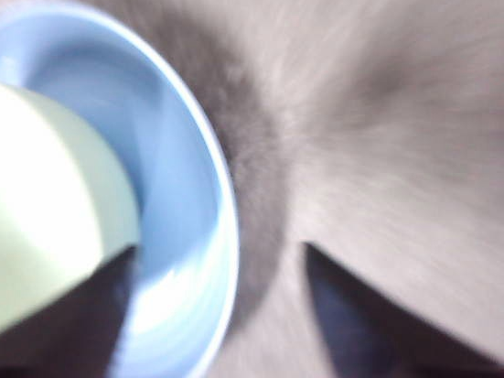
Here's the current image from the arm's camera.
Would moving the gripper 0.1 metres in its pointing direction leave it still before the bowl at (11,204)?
No
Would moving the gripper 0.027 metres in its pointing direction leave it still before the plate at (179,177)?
Yes
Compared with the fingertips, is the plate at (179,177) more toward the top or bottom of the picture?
Top
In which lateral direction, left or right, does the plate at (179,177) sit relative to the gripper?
Left
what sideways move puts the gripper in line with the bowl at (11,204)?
Left: 9.7 centimetres
